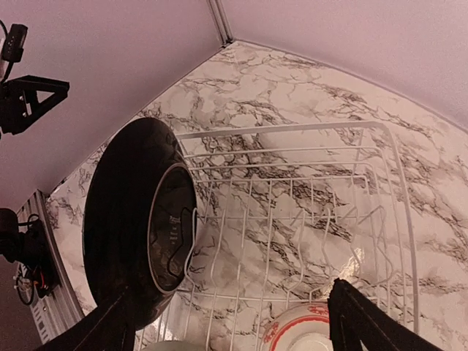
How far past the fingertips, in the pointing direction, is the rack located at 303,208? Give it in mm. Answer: I'd say 231mm.
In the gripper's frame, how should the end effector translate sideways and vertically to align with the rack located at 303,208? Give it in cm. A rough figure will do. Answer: Move 11cm right and 11cm down.
